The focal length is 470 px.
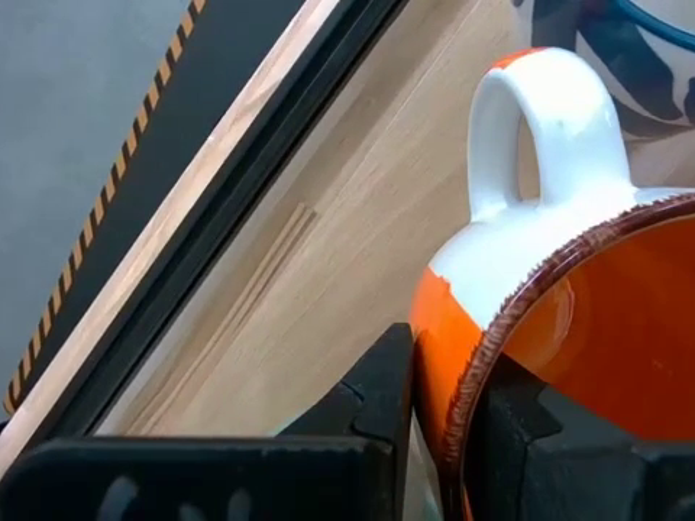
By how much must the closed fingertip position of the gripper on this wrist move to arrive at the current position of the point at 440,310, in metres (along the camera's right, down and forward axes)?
(-0.003, -0.011, -0.023)

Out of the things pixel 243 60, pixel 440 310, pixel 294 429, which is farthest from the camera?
pixel 243 60

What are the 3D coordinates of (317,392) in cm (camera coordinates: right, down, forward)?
(-1.2, 5.5, 19.7)

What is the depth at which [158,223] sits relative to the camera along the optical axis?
25.6 cm

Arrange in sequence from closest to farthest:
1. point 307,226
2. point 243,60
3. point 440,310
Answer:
point 440,310
point 307,226
point 243,60

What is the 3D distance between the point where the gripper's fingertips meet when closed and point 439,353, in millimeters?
29

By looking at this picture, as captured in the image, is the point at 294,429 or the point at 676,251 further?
the point at 676,251

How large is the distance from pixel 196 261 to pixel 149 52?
3.790ft

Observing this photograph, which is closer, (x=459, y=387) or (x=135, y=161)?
(x=459, y=387)

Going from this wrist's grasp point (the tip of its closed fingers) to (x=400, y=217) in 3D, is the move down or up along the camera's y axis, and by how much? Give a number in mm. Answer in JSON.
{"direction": "up", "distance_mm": 37}

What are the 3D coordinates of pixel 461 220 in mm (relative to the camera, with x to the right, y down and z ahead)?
(46, -16, 185)

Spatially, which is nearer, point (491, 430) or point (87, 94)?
point (491, 430)

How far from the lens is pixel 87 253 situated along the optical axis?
1193mm

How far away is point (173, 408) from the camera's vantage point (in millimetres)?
250

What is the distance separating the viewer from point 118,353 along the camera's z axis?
251 mm

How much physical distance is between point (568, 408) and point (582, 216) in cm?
2.9

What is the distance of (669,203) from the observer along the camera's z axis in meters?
0.064

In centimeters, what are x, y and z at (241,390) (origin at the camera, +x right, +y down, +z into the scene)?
(-4.5, 5.5, 20.4)

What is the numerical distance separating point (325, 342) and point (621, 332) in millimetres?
117

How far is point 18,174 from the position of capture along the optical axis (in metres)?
1.274

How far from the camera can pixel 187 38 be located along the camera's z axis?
3.784 ft

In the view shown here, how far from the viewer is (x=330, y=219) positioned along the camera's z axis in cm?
19.7

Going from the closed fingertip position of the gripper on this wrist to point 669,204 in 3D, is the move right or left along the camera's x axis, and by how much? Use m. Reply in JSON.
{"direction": "right", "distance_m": 0.026}

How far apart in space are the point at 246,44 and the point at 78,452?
120.6 centimetres

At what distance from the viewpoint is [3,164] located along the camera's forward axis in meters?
1.287

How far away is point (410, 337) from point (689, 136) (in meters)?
0.149

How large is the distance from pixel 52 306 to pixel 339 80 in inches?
49.47
